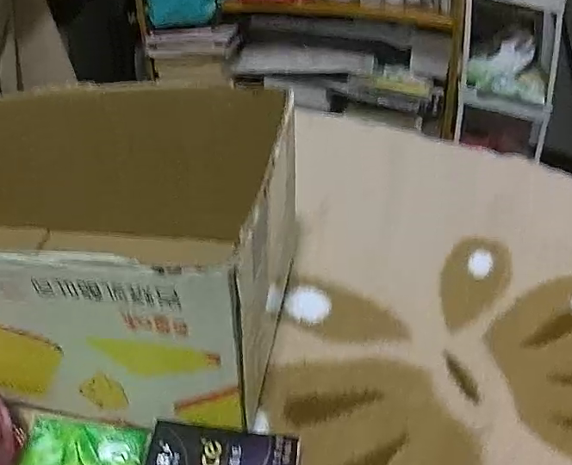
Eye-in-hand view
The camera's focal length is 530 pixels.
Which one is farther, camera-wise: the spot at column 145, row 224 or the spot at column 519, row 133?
The spot at column 519, row 133 lies farther out.
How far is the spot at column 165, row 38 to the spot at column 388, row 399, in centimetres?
That's roughly 104.9 cm.
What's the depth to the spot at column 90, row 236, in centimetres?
The camera is 34.7 cm from the spot at column 90, row 236.
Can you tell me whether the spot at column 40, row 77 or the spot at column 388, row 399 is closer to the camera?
The spot at column 388, row 399 is closest.
